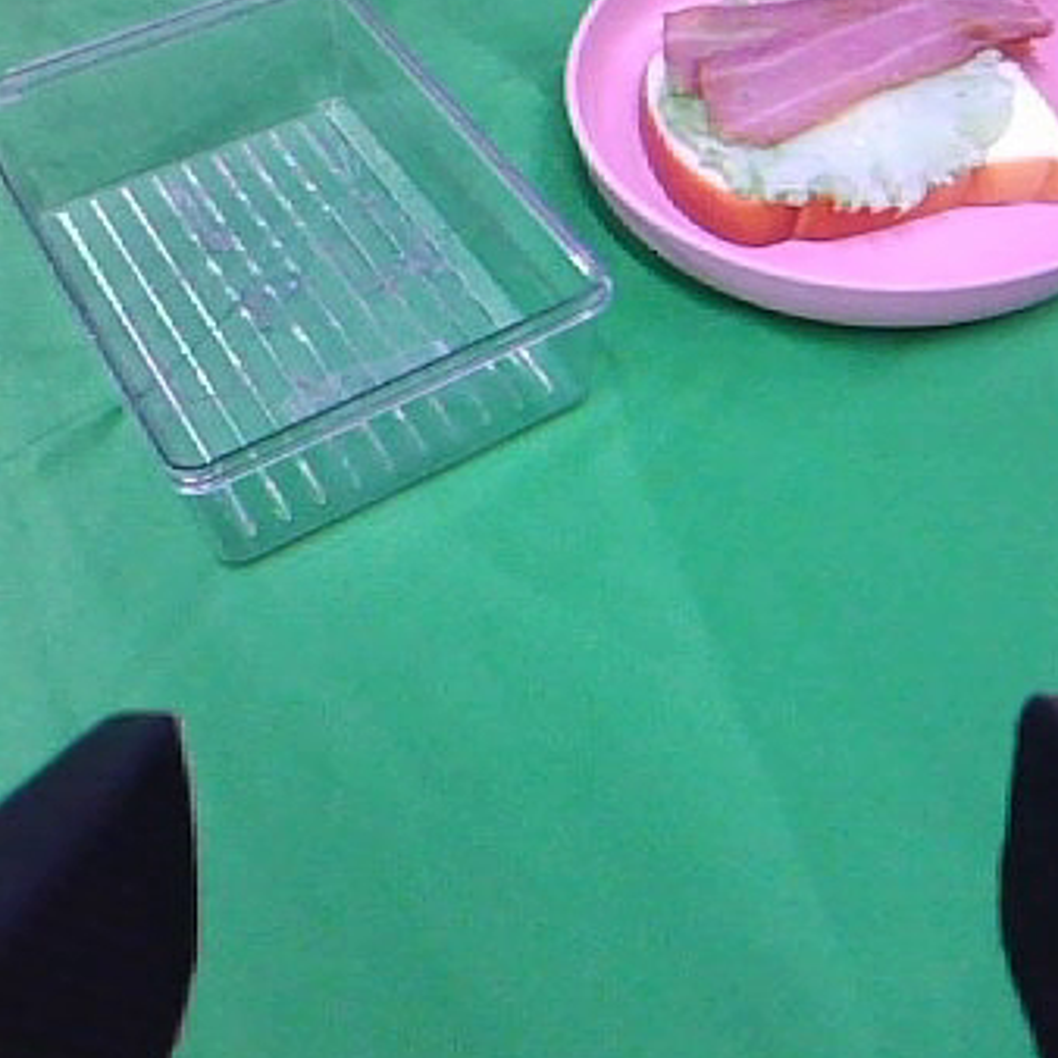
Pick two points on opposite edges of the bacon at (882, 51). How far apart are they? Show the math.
True size ≈ 13.2 cm
Opposite edges: (678, 84), (1049, 25)
Size in pixels = sqrt((1049 - 678)^2 + (84 - 25)^2) = 376 px
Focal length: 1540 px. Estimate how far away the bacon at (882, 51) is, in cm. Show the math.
Distance from the camera = focal length * true size / size in pixels = 1540 * 13.2 / 376 = 54.1 cm
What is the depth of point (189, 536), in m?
0.442
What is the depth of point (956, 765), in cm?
39.2
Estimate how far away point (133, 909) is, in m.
0.105
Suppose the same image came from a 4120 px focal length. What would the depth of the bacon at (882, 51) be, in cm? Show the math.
Distance from the camera = focal length * true size / size in pixels = 4120 * 13.2 / 376 = 144.6 cm
